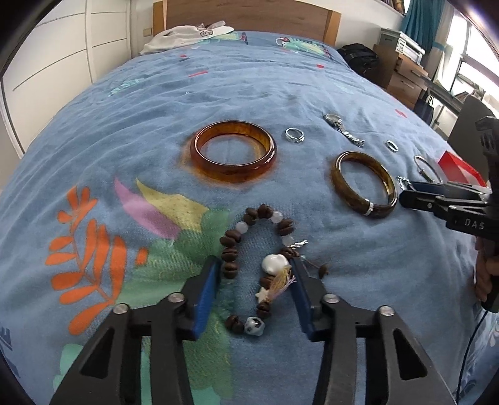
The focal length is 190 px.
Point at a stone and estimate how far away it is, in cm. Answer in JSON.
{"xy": [295, 135], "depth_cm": 18.5}
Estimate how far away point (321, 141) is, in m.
0.185
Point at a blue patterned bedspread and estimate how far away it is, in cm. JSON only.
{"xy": [156, 125], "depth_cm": 17.7}
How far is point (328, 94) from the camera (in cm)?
29.4
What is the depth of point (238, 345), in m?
0.083
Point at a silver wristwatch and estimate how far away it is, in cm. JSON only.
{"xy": [341, 128], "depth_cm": 21.1}
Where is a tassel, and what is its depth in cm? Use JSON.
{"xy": [281, 282], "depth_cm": 9.9}
